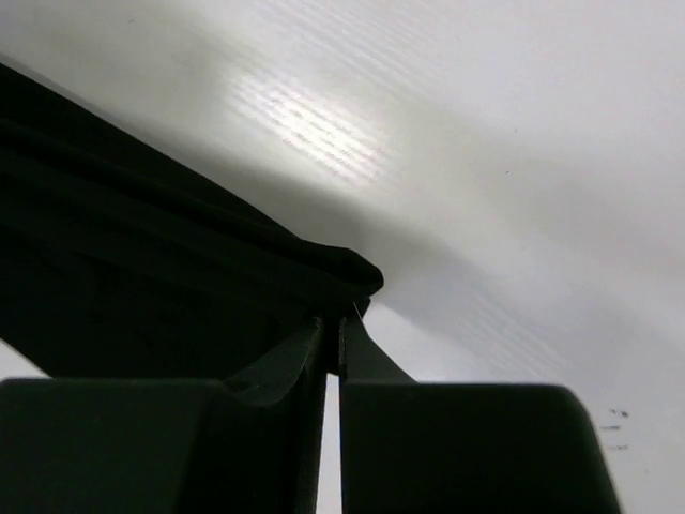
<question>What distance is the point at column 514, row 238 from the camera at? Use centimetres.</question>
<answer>23.7</answer>
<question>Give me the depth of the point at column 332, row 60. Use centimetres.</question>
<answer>23.5</answer>
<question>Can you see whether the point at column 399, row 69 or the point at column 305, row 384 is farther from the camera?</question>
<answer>point at column 399, row 69</answer>
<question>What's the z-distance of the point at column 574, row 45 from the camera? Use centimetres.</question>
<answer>21.4</answer>
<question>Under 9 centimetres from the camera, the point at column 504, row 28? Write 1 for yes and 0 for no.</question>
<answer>0</answer>
